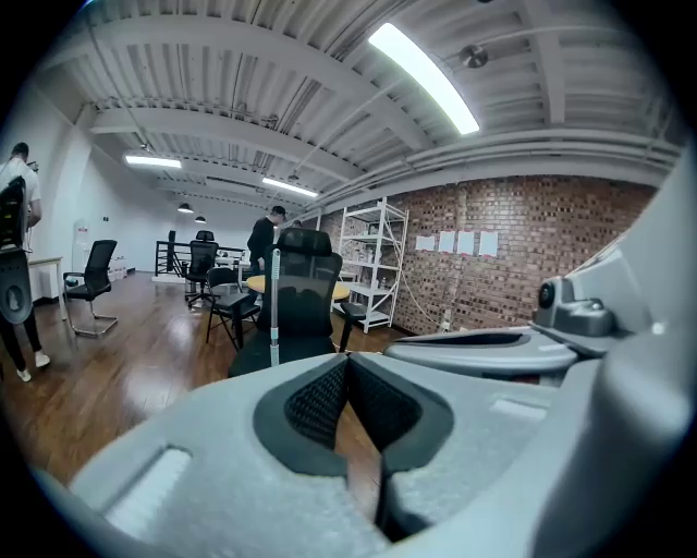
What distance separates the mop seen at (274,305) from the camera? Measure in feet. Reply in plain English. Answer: Its depth is about 1.7 feet.
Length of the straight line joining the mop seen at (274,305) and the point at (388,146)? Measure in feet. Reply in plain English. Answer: About 9.6 feet apart.
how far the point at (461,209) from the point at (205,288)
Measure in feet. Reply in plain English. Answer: It comes to 14.5 feet.
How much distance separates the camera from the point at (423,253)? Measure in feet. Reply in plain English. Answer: The camera is 7.5 feet from the point at (423,253).
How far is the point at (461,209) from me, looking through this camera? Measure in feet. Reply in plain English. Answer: 6.0 feet from the camera.
